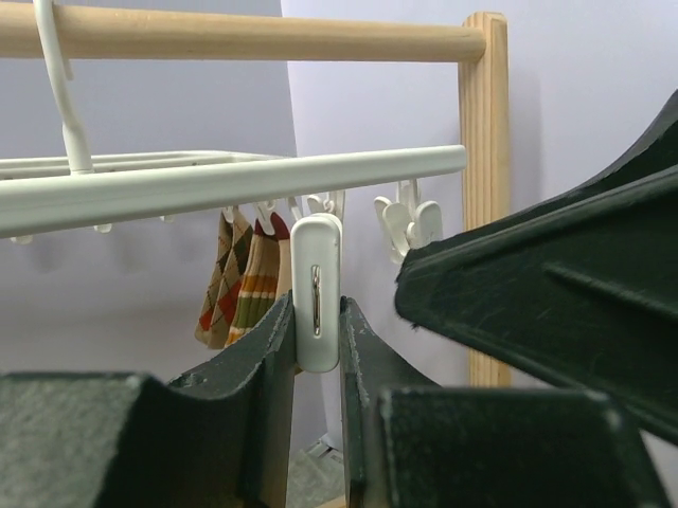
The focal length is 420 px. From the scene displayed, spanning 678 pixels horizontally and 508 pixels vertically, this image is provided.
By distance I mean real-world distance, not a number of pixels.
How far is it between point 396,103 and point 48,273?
434 millimetres

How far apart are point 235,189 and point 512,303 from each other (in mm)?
84

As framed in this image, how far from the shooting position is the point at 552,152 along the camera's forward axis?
41.6cm

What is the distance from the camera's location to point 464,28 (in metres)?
0.356

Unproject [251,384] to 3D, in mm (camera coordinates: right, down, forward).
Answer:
(-14, 21, 69)

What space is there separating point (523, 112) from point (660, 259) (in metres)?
0.398

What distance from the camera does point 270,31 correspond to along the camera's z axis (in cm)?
28.2

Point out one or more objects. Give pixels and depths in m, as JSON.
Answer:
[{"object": "white clip", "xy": [316, 286], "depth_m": 0.131}]

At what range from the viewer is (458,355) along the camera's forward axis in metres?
0.535

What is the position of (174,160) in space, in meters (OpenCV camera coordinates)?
(-0.136, -0.081, 0.345)

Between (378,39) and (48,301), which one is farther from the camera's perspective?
(48,301)

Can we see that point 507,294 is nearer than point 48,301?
Yes

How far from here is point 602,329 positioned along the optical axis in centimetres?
8.6

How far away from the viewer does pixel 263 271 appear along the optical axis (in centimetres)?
39.6

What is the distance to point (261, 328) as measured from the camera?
10.9cm

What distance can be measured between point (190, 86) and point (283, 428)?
20.83 inches

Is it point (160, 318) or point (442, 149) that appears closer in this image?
point (442, 149)

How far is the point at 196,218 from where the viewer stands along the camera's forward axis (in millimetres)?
528
